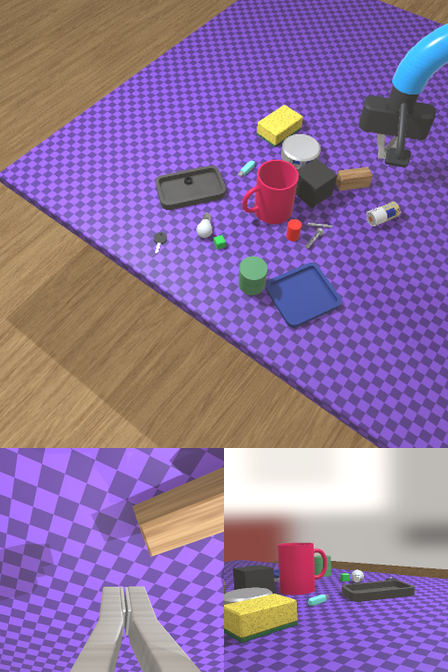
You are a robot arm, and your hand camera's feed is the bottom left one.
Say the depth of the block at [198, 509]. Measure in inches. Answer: 4.6
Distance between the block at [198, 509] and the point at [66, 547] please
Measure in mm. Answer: 111
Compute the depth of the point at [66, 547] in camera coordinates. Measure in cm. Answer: 17.2
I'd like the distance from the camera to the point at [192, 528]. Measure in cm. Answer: 12.3
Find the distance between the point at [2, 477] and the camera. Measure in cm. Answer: 13.4
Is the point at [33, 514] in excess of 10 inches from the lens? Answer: no
